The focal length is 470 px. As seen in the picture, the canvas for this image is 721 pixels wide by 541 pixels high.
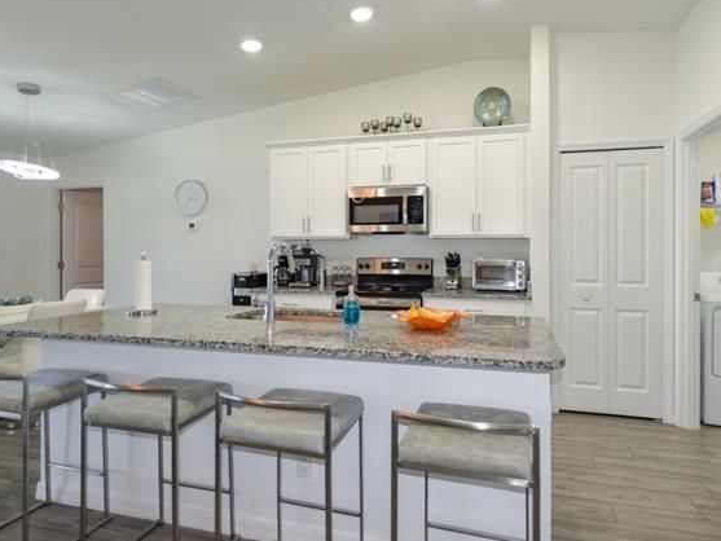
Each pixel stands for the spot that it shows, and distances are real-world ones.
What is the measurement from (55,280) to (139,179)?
176 cm

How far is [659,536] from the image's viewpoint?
6.88 ft

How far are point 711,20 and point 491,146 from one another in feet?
5.36

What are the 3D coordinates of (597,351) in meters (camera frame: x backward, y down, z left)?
(-3.59, 0.62, -1.87)

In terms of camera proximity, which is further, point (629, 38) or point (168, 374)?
point (629, 38)

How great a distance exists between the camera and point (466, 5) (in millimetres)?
3051

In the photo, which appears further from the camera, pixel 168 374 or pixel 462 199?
pixel 462 199

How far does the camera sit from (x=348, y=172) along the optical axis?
4.29 metres

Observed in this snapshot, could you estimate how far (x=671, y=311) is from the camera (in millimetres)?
3324

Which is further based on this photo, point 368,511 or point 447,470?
point 368,511

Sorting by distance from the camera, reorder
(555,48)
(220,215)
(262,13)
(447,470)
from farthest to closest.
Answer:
1. (220,215)
2. (555,48)
3. (262,13)
4. (447,470)

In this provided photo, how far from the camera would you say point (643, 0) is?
289 cm

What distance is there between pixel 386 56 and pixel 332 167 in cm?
109

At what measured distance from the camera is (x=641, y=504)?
7.74 feet

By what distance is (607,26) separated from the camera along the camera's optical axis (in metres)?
3.32

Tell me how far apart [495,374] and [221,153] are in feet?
14.2

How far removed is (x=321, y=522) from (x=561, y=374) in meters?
2.42

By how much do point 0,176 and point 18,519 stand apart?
457 cm

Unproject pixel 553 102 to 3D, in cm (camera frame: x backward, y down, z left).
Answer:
(-355, -134, -155)

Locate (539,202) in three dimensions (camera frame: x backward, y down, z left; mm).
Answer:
(-3502, -535, -1394)

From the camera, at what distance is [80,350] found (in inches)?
97.2

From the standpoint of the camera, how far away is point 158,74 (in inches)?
151

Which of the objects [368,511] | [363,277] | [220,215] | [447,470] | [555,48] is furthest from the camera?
[220,215]
